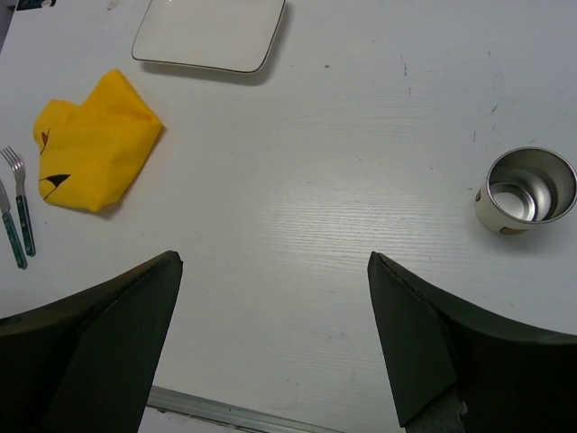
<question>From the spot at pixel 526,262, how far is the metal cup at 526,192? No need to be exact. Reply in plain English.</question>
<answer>The vector from the spot at pixel 526,262 to the metal cup at 526,192 has a length of 80 millimetres.</answer>
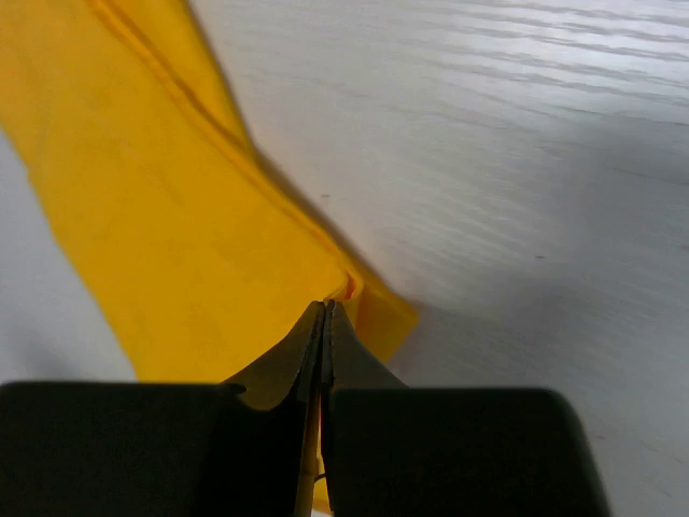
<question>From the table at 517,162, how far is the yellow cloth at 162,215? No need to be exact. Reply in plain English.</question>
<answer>The vector from the table at 517,162 to the yellow cloth at 162,215 has a length of 166 millimetres.</answer>
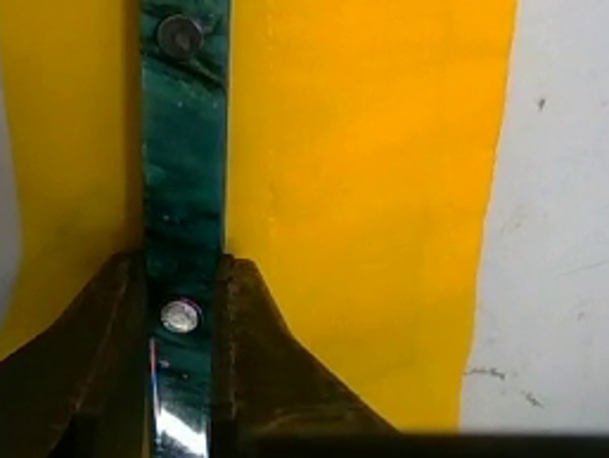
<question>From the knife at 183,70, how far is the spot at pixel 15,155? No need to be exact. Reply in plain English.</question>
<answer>The vector from the knife at 183,70 to the spot at pixel 15,155 has a length of 26 millimetres.</answer>
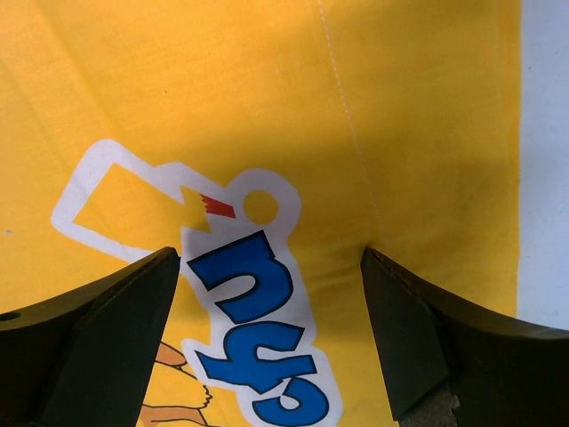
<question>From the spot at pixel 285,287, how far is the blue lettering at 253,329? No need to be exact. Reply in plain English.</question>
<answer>The vector from the spot at pixel 285,287 to the blue lettering at 253,329 has a length of 34 millimetres.</answer>
